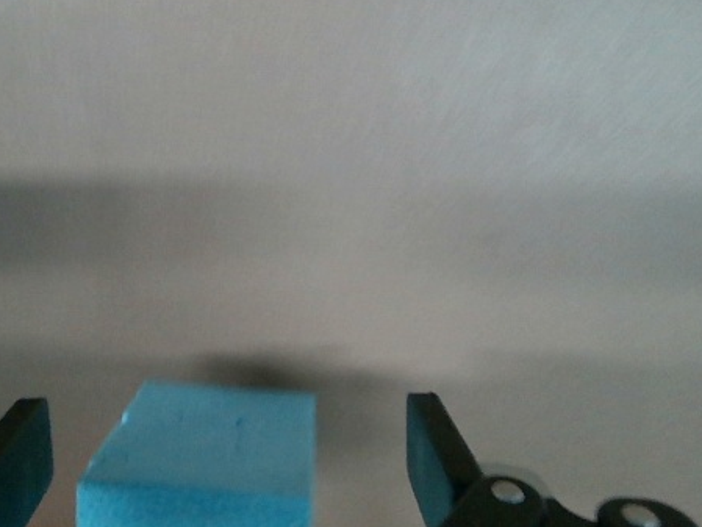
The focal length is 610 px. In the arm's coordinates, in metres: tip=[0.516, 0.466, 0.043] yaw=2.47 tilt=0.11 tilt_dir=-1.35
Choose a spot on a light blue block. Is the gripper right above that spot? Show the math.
Light blue block: at (200, 469)
Where the gripper would land: (250, 350)
Gap right in the picture ≈ -0.006 m
Gap up in the picture ≈ -0.011 m
Picture right, in the arm's axes = (cos(yaw), sin(yaw)) = (cos(2.47), sin(2.47)) = (-0.783, 0.622)
Picture up, in the arm's axes = (-sin(yaw), cos(yaw)) = (-0.622, -0.783)
Move = gap right × picture right + gap up × picture up = -0.006 × (-0.783, 0.622) + (-0.011) × (-0.622, -0.783) = (0.012, 0.005) m
Goal = tip + move = (0.516, 0.466) + (0.012, 0.005) = (0.528, 0.471) m
Distance to move = √(0.012² + 0.005²) = 0.013 m
Lined up (within 0.02 m)? 0.013 < 0.02, so yes
